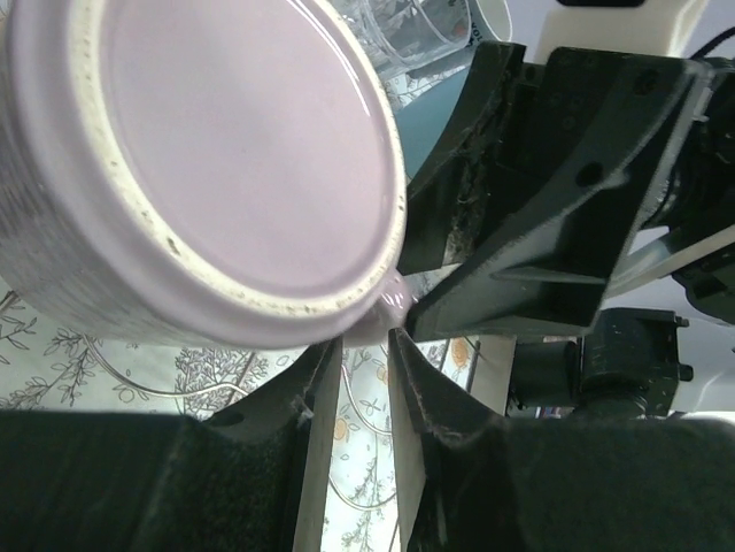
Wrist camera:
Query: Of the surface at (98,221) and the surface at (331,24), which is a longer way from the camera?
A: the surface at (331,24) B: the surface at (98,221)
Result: A
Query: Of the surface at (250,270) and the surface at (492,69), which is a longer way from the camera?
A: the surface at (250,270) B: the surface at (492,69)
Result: B
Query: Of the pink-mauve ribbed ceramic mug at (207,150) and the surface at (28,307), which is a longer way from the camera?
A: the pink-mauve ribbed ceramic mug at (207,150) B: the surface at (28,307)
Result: B
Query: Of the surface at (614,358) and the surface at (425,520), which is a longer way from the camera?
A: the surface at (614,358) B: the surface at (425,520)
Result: A
